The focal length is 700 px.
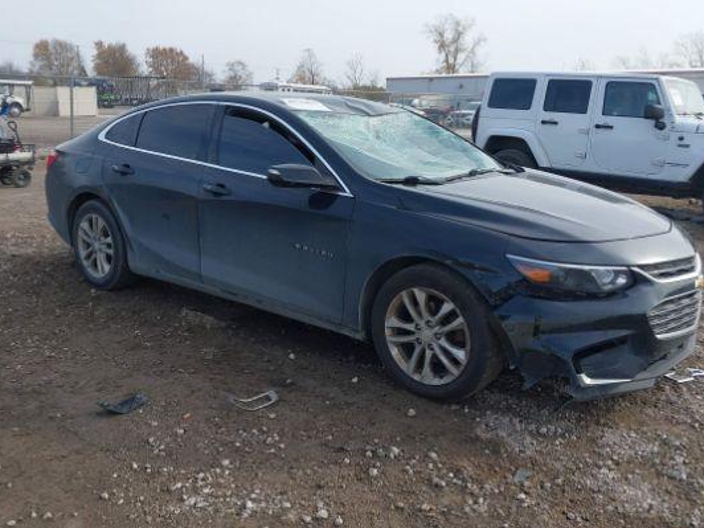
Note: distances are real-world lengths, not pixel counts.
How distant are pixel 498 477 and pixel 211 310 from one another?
2.75m

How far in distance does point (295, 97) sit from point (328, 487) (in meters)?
2.85

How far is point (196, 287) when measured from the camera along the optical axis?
492 cm

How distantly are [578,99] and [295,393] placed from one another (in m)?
7.79

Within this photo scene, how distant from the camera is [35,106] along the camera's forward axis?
4685 centimetres

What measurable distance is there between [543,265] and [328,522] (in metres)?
1.59

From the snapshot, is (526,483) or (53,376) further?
(53,376)

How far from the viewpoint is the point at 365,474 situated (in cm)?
323

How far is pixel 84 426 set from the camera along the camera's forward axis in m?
3.60

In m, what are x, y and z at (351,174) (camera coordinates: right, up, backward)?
(0.00, 0.53, -4.12)

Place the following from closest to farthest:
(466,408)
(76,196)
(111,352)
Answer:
(466,408) → (111,352) → (76,196)

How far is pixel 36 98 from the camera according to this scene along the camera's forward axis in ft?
154

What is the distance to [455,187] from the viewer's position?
13.8 feet

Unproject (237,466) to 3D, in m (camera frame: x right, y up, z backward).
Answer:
(-0.53, -0.93, -3.26)

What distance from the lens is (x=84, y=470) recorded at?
3.21 metres

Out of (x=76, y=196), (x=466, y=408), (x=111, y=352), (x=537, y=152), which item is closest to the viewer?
(x=466, y=408)

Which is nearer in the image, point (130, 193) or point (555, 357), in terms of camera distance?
point (555, 357)

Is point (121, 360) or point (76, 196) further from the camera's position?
point (76, 196)

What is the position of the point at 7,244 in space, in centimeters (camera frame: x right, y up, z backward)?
(-356, 21, -727)

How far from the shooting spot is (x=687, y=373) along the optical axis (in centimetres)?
441

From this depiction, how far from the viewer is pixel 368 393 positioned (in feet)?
13.1

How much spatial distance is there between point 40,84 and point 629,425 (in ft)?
180

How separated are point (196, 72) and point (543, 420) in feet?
198
